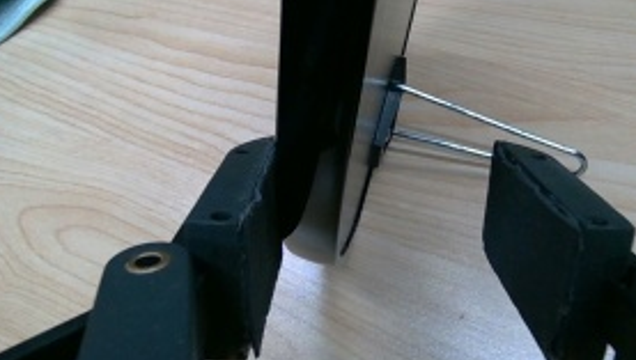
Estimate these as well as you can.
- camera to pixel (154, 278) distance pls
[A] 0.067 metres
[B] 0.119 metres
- [A] 0.067 metres
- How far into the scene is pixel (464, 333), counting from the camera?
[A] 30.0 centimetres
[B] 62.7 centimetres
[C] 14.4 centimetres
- [C] 14.4 centimetres
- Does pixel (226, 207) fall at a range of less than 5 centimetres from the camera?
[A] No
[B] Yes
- [A] No
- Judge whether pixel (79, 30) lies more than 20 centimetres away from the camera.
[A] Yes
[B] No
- [A] Yes
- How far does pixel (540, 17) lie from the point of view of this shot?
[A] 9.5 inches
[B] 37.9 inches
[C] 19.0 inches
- [A] 9.5 inches
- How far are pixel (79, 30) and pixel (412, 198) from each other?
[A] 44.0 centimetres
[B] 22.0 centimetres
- [B] 22.0 centimetres
